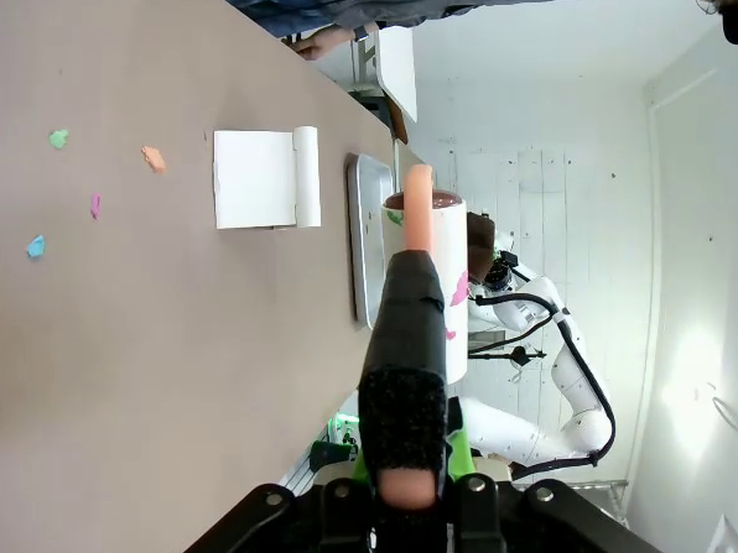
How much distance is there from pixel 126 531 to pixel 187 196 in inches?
11.85

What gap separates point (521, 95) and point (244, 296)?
3769 millimetres

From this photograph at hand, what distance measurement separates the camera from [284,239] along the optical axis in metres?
0.593

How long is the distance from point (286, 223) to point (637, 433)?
421.7cm

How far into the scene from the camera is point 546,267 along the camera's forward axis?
3651mm

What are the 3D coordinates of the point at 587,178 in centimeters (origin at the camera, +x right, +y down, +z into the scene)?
(186.4, -85.0, 348.4)

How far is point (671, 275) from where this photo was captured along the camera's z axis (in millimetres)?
3014

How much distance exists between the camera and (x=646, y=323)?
3387 millimetres

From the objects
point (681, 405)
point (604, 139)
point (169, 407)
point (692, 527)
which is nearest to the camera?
point (169, 407)

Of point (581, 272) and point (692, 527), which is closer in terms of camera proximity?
point (692, 527)

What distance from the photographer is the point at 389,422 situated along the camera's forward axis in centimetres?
9.1

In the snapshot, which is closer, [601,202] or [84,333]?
[84,333]

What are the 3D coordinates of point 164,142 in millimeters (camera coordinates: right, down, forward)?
(-180, -118, 357)

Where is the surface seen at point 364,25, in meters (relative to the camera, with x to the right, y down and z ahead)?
(-0.011, -0.509, 0.815)

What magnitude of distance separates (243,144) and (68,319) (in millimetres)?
259

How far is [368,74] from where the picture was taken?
144.6 centimetres

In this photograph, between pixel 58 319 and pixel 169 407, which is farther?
pixel 169 407

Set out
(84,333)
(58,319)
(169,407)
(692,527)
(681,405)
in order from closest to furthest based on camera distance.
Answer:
(58,319) < (84,333) < (169,407) < (692,527) < (681,405)

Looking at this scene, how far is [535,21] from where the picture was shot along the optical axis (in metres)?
2.541

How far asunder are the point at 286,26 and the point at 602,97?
11.663 feet

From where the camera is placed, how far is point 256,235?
20.59 inches

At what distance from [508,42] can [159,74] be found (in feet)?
10.603

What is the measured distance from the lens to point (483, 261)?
1014 millimetres
